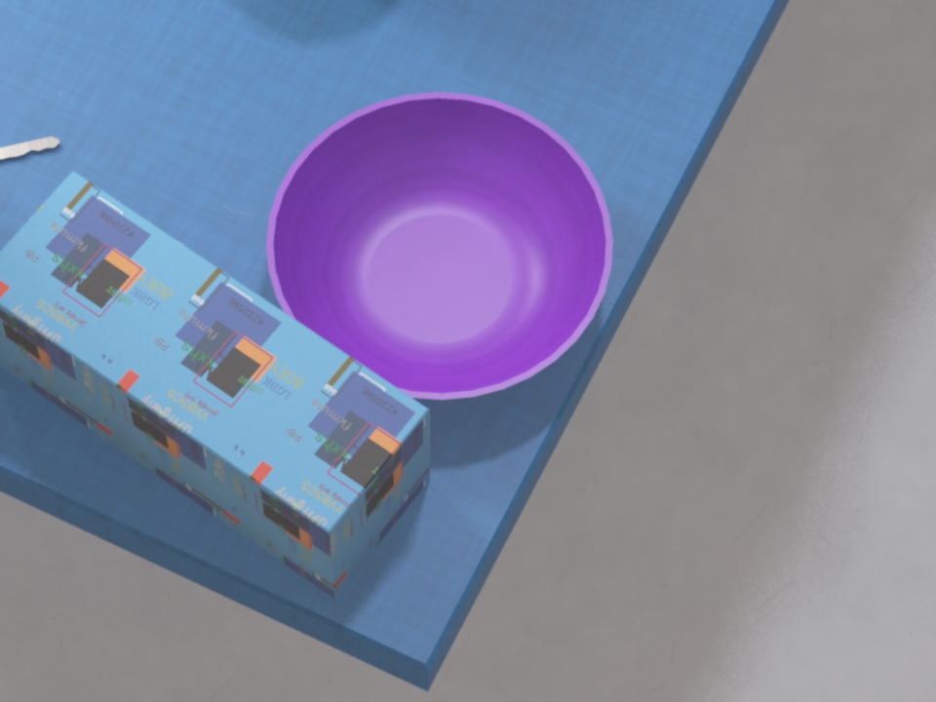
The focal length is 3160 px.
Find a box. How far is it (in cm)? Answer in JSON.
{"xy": [209, 384], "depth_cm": 132.4}
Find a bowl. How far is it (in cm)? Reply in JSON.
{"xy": [442, 243], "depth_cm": 143.4}
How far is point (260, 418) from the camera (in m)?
1.317
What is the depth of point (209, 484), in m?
1.348
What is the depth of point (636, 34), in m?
1.488
